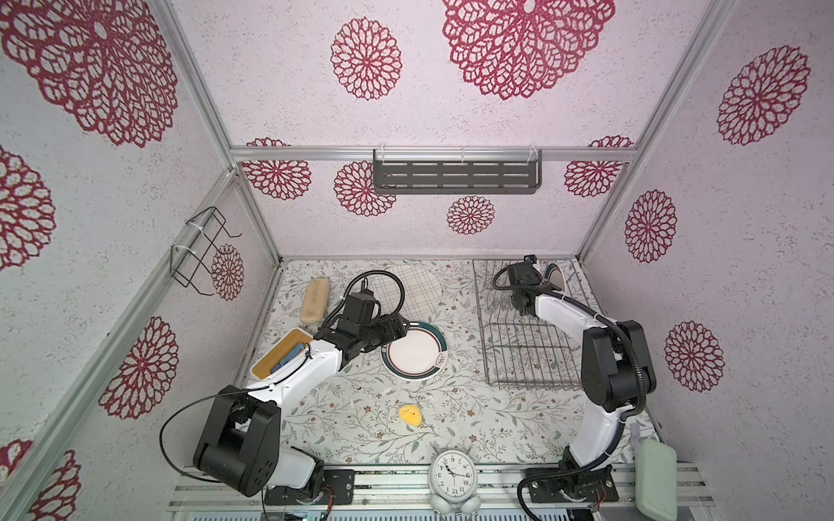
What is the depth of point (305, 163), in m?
0.983
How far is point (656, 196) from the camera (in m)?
0.913
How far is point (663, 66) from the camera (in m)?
0.787
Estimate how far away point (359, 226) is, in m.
1.166
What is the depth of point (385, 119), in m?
0.883
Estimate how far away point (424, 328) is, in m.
1.010
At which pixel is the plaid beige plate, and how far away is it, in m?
(422, 293), 1.123 m
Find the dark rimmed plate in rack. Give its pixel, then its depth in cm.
(553, 271), 104.8 cm
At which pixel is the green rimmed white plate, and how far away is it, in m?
(411, 367), 0.936 m
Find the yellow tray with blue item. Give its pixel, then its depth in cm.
(295, 337), 95.1 cm
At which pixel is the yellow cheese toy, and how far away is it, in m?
(411, 413), 0.844 m
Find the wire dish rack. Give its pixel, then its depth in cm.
(520, 350), 97.8 cm
